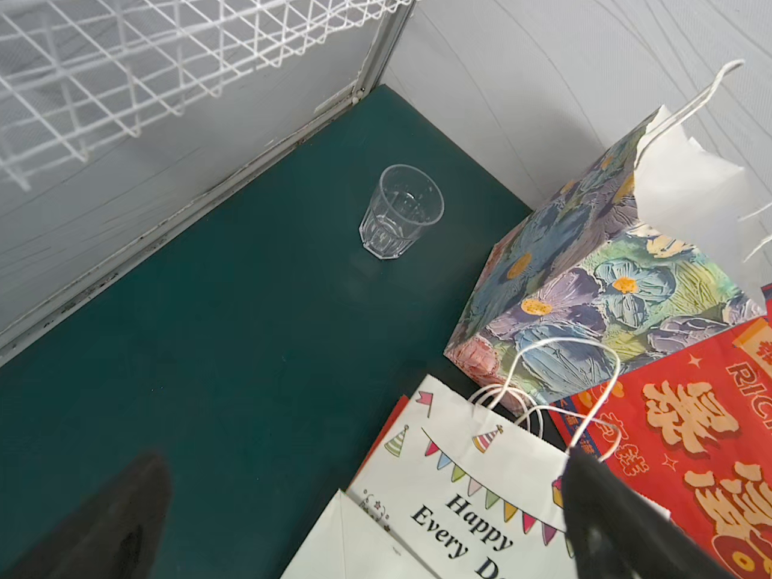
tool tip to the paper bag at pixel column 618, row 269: 294 millimeters
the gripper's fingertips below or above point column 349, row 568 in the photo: above
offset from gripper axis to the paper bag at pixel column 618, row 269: right by 198 millimeters and down by 67 millimeters
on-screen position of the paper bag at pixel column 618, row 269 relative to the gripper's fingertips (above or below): above
